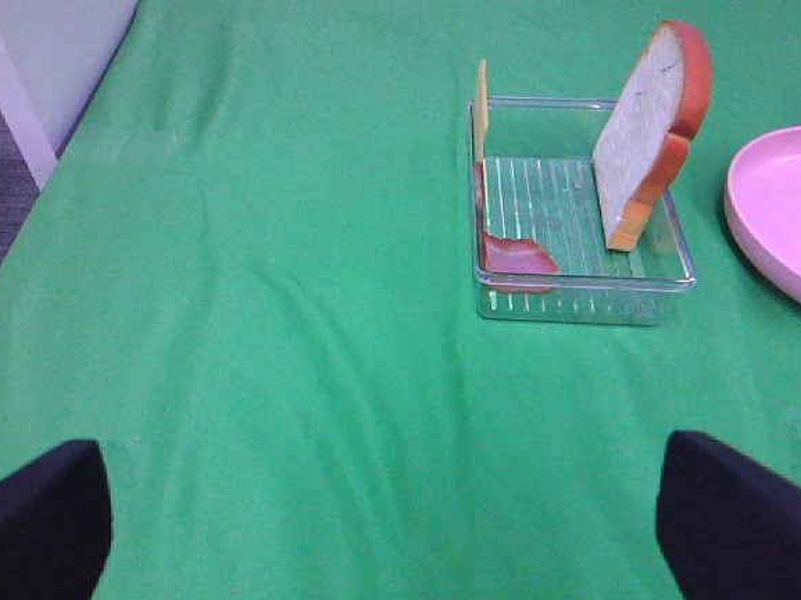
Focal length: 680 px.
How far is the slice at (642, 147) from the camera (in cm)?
43.7
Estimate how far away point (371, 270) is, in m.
0.486
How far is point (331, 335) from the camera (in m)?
0.448
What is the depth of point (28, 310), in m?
0.458
